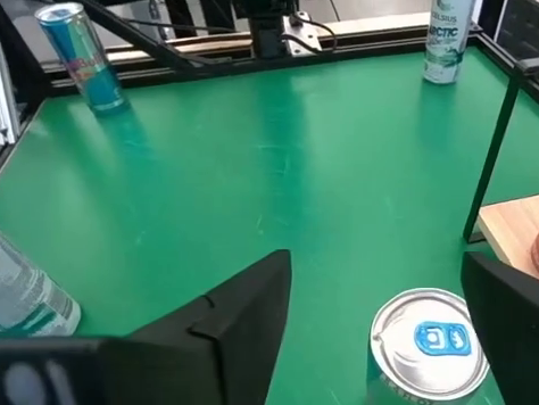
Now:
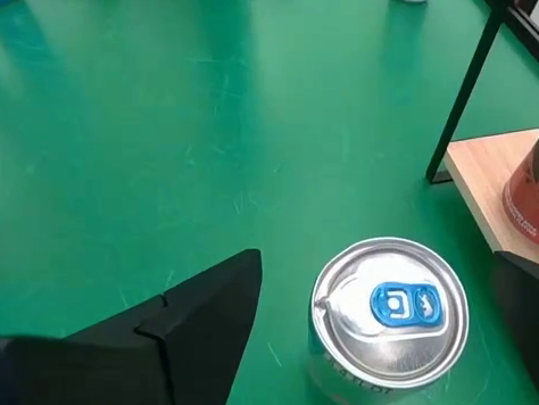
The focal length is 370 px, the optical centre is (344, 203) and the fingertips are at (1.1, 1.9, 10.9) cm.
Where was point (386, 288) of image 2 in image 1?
[426, 326]
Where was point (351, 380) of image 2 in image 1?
[402, 395]
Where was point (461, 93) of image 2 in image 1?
[486, 164]
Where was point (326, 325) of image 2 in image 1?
[382, 353]
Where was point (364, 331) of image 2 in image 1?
[410, 358]
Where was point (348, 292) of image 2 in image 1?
[397, 329]
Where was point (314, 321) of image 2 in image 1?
[372, 350]
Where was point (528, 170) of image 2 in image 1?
out of view
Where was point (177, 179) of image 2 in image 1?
[250, 246]
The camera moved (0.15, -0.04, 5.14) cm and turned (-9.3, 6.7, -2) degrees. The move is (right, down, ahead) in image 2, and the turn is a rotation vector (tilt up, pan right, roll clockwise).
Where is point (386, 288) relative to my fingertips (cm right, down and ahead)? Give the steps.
Same point in image 1: (426, 326)
Lens distortion: small
With the camera's turn undone = (426, 326) rotated by (9.3, -6.7, 2) degrees = (376, 262)
Disparity in y = 262 − 288 = -26 px
Pixels from centre = 262 − 203 = 59 px
Depth = (focal length × move down − pixels from centre × move ahead) / disparity = (370 × (-0.04) − 59 × 5.14) / (-26) = (-14.8 − 303.26) / (-26) = -318.06 / (-26) = 12.2 cm
Right of the camera = (x − centre x) × depth / focal length = (386 − 344) × 12.2 / 370 = 1.4 cm
Down from the camera = (y − centre y) × depth / focal length = (288 − 203) × 12.2 / 370 = 2.8 cm
From the fingertips = (right, down, depth) − fingertips = (1.4, 2.8, 12.2) − (1.1, 1.9, 10.9) = (0.3, 0.9, 1.3) cm
Between the fingers? maybe
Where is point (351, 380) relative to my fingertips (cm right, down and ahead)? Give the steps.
Same point in image 1: (402, 395)
Lens distortion: small
With the camera's turn undone = (402, 395) rotated by (9.3, -6.7, 2) degrees = (351, 324)
Disparity in y = 324 − 380 = -56 px
Pixels from centre = 324 − 203 = 121 px
Depth = (focal length × move down − pixels from centre × move ahead) / disparity = (370 × (-0.04) − 121 × 5.14) / (-56) = (-14.8 − 621.94) / (-56) = -636.74 / (-56) = 11.4 cm
Right of the camera = (x − centre x) × depth / focal length = (351 − 344) × 11.4 / 370 = 0.2 cm
Down from the camera = (y − centre y) × depth / focal length = (380 − 203) × 11.4 / 370 = 5.5 cm
From the fingertips = (right, down, depth) − fingertips = (0.2, 5.5, 11.4) − (1.1, 1.9, 10.9) = (-0.9, 3.6, 0.5) cm
Between the fingers? no
